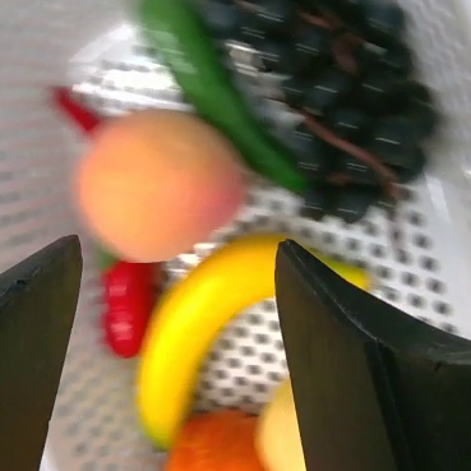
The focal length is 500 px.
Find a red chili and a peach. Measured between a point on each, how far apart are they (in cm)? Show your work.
Red chili: pixel (127, 281), depth ≈ 27.4 cm
Peach: pixel (158, 178), depth ≈ 20.7 cm
Gap across the image ≈ 5.9 cm
Depth gap = 27.4 - 20.7 = 6.7 cm
Distance = √(gap across the image² + depth gap²) = √(5.9² + 6.7²) = 8.9 cm
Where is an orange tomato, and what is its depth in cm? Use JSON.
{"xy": [212, 460], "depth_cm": 25.7}
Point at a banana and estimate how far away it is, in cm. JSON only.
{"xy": [231, 280], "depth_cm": 24.7}
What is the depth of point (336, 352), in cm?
8.3
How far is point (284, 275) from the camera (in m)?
0.13
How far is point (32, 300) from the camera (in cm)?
10.6
